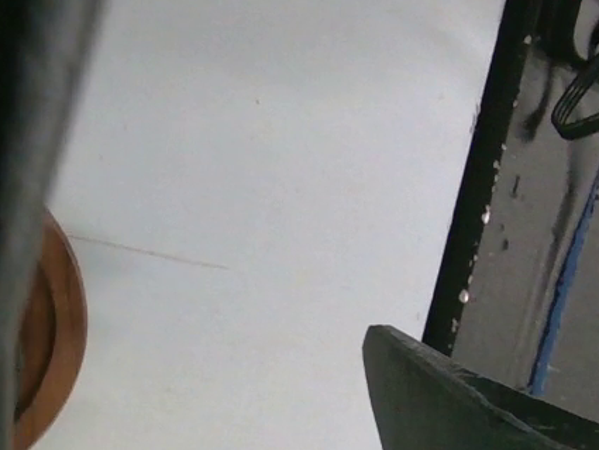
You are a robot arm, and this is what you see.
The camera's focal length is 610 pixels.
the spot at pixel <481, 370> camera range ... 0.268 m
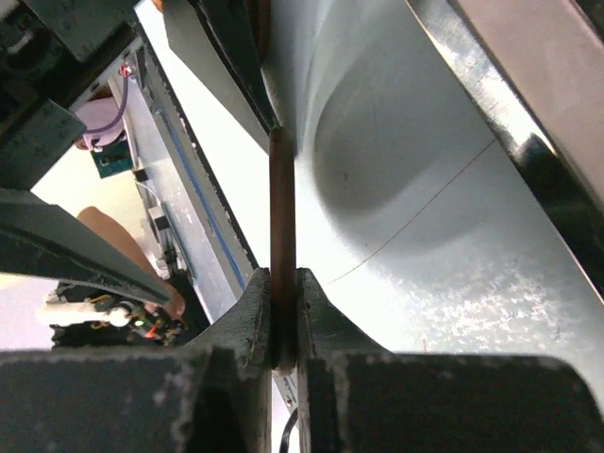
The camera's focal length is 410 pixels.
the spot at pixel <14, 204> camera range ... 0.143 m
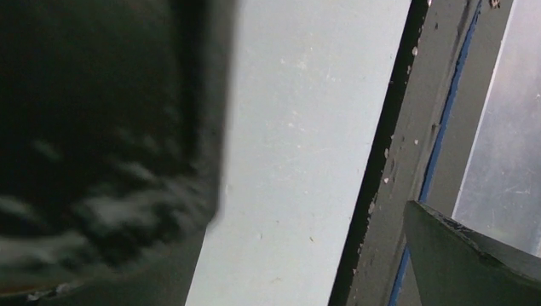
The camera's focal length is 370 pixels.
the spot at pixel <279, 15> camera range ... 0.162 m
